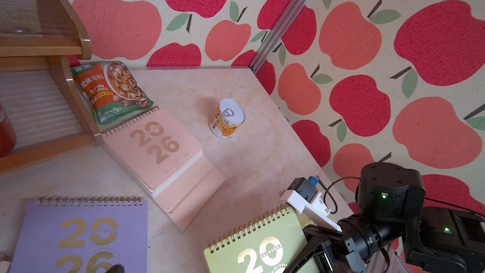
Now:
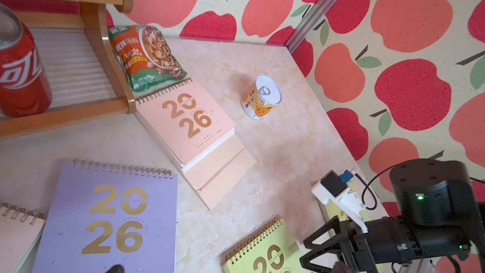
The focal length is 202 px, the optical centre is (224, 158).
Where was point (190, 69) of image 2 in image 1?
[156, 98]
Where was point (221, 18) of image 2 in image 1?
[185, 48]
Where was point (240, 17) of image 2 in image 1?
[203, 46]
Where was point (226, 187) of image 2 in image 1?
[197, 207]
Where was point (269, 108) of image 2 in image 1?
[235, 128]
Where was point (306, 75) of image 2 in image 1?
[270, 93]
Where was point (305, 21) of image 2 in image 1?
[265, 45]
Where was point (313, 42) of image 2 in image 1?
[274, 63]
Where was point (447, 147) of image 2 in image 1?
[394, 149]
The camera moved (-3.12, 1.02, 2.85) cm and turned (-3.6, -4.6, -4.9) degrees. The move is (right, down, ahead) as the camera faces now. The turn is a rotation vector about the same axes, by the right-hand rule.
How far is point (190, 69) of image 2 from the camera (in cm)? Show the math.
In image 1: (156, 98)
Lens distortion: small, but non-square pixels can throw off triangulation
Depth by eye ≈ 45.3 cm
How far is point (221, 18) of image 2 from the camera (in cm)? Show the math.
In image 1: (185, 48)
Lens distortion: small, but non-square pixels can throw off triangulation
Depth by eye ≈ 53.0 cm
